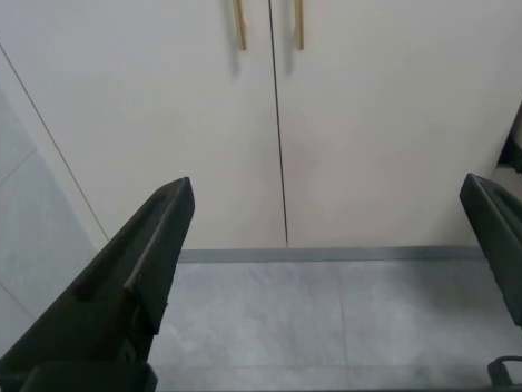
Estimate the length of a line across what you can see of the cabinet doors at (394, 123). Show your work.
True size ~ 41.9 cm
Edge pixels: (279, 123), (511, 123)
Size in pixels = 511 - 279 = 232 px
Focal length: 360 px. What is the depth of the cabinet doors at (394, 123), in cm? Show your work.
Depth = focal length * true size / size in pixels = 360 * 41.9 / 232 = 65.0 cm
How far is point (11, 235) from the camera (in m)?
0.583
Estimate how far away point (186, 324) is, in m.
0.862
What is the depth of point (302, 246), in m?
0.872
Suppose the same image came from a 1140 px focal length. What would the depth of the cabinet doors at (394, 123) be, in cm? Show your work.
Depth = focal length * true size / size in pixels = 1140 * 41.9 / 232 = 205.9 cm
